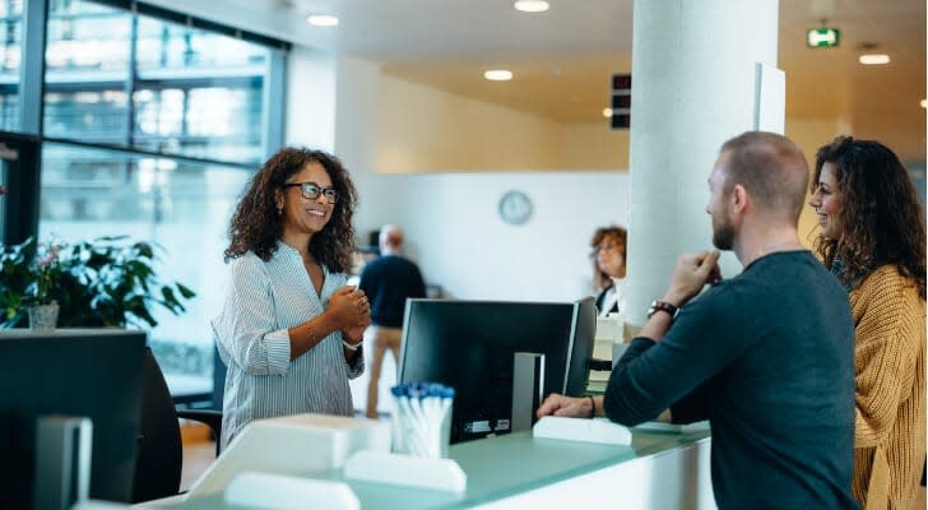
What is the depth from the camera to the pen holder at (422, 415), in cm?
208.4
